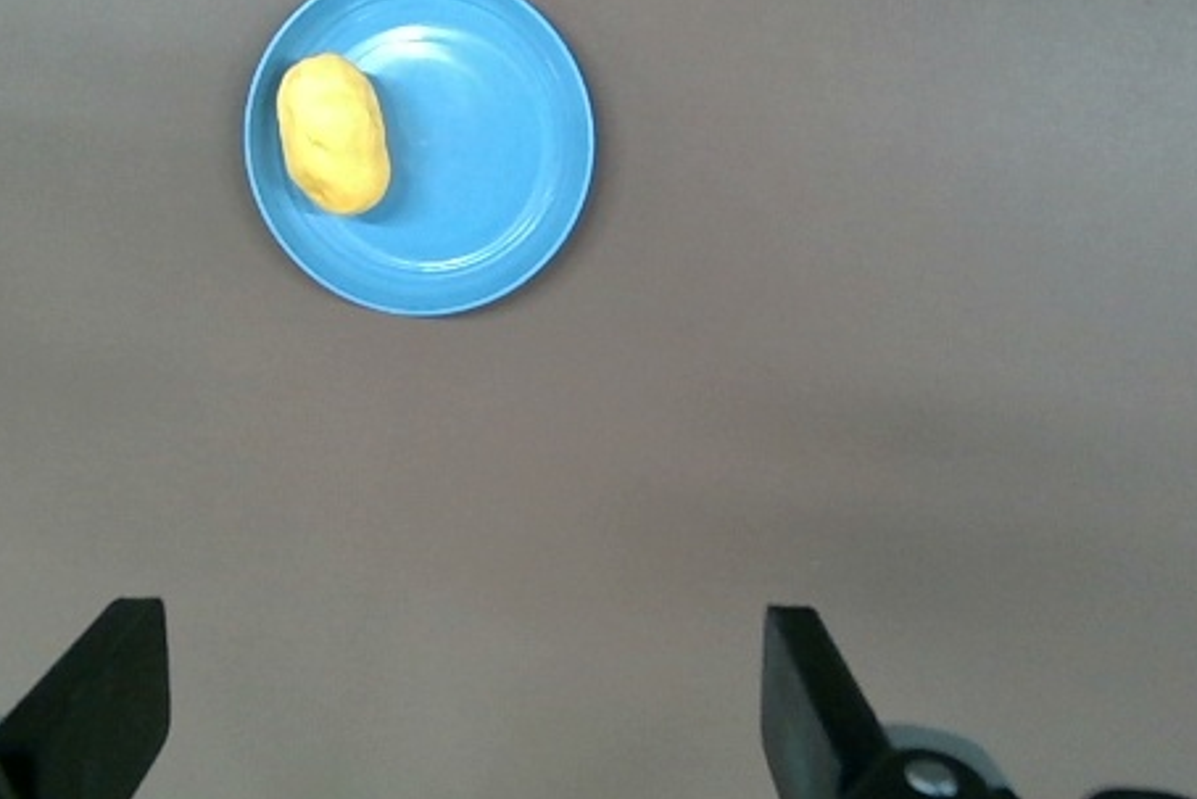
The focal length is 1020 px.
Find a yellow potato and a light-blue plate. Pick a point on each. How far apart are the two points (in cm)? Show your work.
Yellow potato: pixel (328, 101), depth ≈ 54.2 cm
Light-blue plate: pixel (473, 75), depth ≈ 59.0 cm
Difference in the image plane ≈ 7.7 cm
Depth difference = 59.0 − 54.2 = 4.8 cm
Total distance = √(difference in the image plane² + depth difference²) = √(7.7² + 4.8²) = 9.1 cm
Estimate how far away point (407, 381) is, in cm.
62.5
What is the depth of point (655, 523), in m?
0.636
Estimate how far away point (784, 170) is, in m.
0.601
